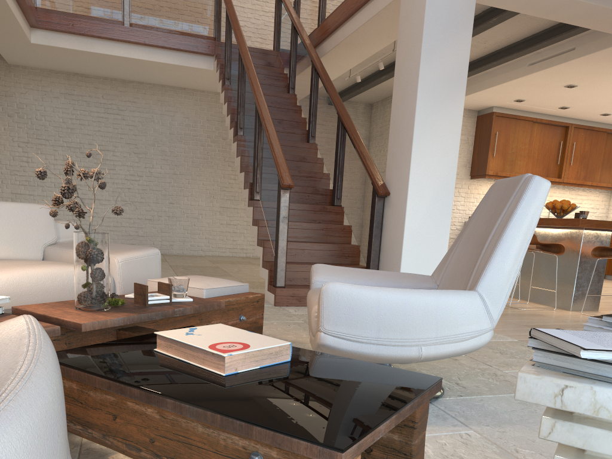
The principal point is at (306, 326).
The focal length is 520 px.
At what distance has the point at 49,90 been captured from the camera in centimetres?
837

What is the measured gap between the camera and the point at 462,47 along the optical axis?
423 centimetres

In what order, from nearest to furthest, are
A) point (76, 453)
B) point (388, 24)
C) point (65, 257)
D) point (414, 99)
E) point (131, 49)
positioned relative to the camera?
point (76, 453), point (65, 257), point (414, 99), point (388, 24), point (131, 49)

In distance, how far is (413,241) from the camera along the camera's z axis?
4.45 metres

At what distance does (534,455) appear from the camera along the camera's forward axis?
1807mm

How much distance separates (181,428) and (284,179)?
348 centimetres

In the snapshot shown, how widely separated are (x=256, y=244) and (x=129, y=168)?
494cm

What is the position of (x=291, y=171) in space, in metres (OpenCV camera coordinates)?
(-0.16, -1.74, 5.86)

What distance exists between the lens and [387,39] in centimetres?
605

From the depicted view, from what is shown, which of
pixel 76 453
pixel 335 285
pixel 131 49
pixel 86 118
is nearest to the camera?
pixel 76 453

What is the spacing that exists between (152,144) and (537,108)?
6.55 meters

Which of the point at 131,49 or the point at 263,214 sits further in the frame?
the point at 131,49

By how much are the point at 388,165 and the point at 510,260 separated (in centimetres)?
283

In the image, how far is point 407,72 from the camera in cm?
433

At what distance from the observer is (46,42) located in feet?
23.1

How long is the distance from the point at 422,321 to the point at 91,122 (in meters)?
8.49

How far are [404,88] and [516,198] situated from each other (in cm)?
269

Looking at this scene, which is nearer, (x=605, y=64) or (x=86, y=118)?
(x=605, y=64)

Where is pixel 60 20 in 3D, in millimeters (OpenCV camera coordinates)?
(-3274, -4084, 6953)

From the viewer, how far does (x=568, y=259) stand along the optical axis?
5.38 meters

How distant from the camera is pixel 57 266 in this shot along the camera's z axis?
2.78 metres

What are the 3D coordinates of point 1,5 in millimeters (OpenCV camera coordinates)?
(-3340, -3527, 5715)

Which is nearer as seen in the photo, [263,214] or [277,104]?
[263,214]
